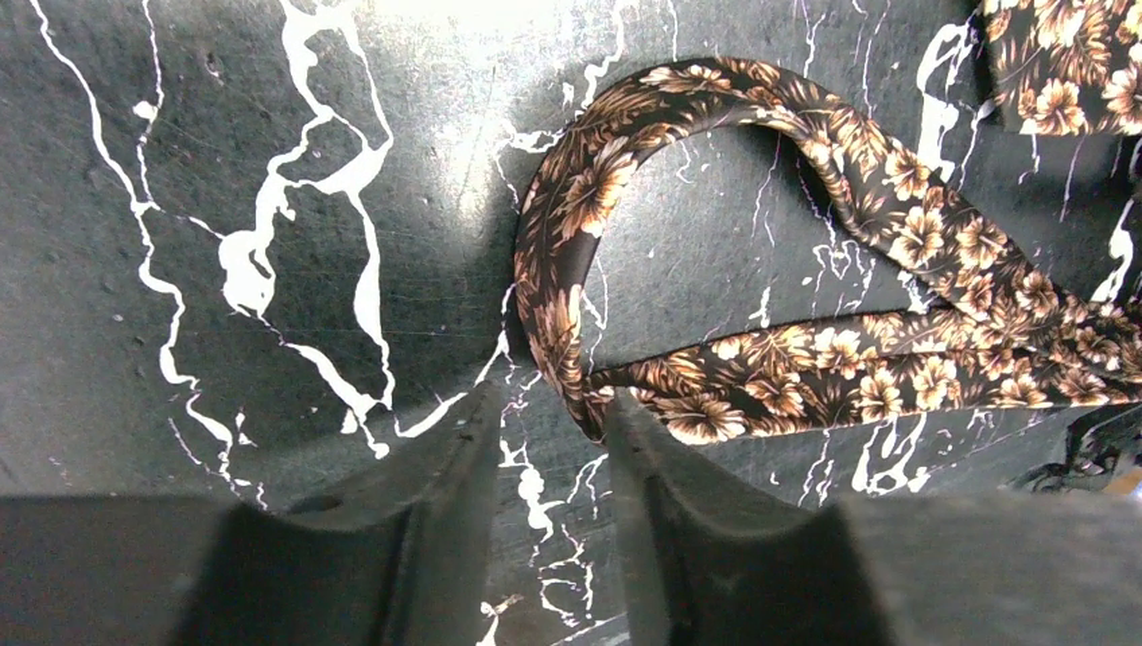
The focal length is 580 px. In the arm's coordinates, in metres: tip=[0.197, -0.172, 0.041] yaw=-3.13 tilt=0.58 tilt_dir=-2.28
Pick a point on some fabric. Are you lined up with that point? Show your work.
Fabric: pixel (1021, 349)
Going straight down, the gripper lands at: (540, 384)
Gap right in the image ≈ 0.238 m
Gap up in the image ≈ -0.043 m (as if seen from straight overhead; perspective puts the point's pixel above the landing spot)
Image right, in the arm's axes = (cos(yaw), sin(yaw)) = (cos(-3.13), sin(-3.13)) = (-1.000, -0.012)
Image up, in the arm's axes = (-sin(yaw), cos(yaw)) = (0.012, -1.000)
Move = gap right × image right + gap up × image up = 0.238 × (-1.000, -0.012) + (-0.043) × (0.012, -1.000) = (-0.239, 0.040) m
New position = tip + move = (0.197, -0.172) + (-0.239, 0.040) = (-0.042, -0.132) m
Distance to move = √((-0.239)² + 0.040²) = 0.242 m
Lined up (within 0.02 m)? 0.242 ≥ 0.02, so no
